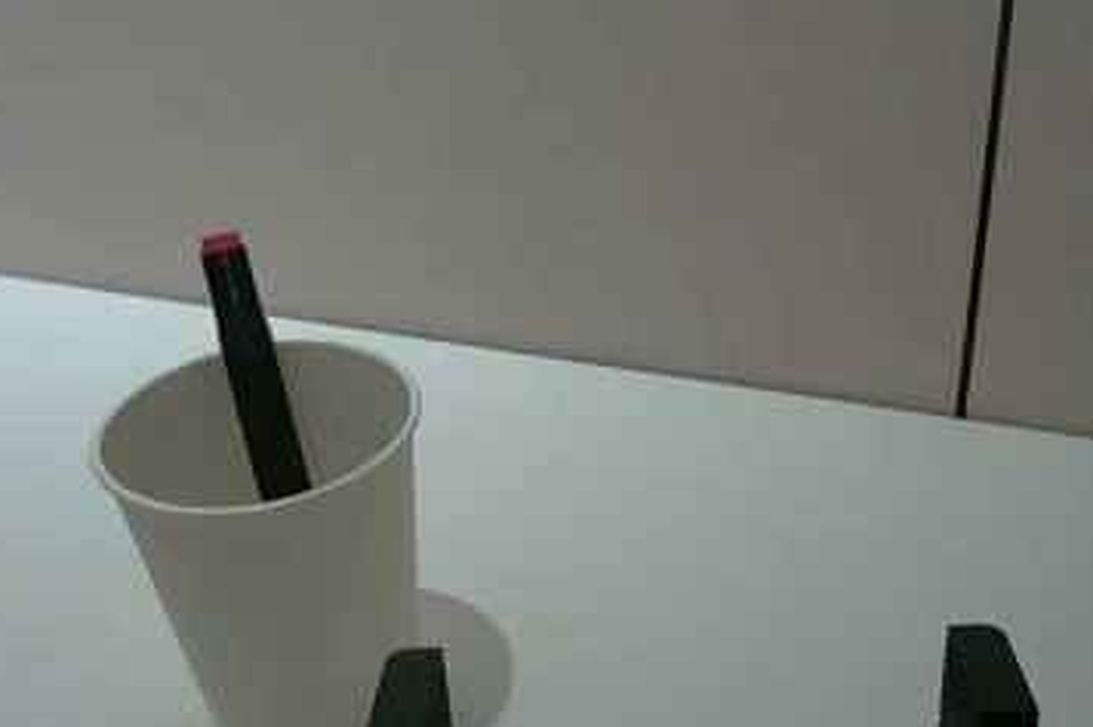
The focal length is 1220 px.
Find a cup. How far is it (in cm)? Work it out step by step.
Location: (290, 592)
Endpoints: (167, 615), (410, 497)
Apparent size = √((410 - 167)² + (615 - 497)²) = 270 px
True size ≈ 7.3 cm
Depth = focal length × true size / apparent size = 1220 × 7.3 / 270 = 33.0 cm
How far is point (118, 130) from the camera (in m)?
0.59
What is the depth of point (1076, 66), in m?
0.44
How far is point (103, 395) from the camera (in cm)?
55.9
